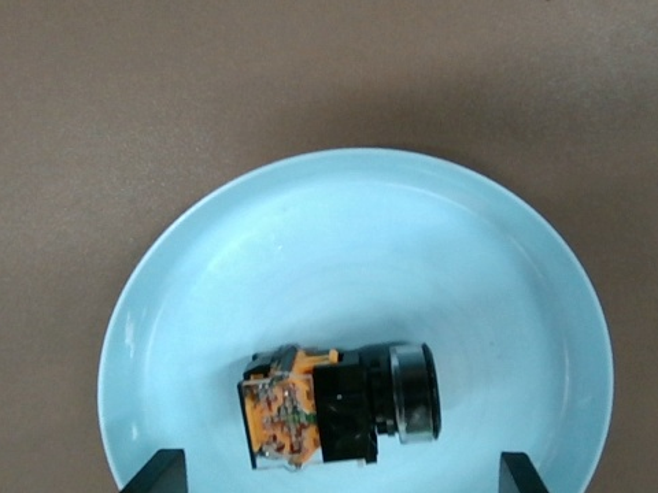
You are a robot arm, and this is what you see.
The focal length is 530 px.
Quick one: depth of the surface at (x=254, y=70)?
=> Around 190 millimetres.
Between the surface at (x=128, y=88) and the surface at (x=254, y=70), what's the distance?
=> Around 43 millimetres.
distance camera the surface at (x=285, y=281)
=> Around 195 millimetres.
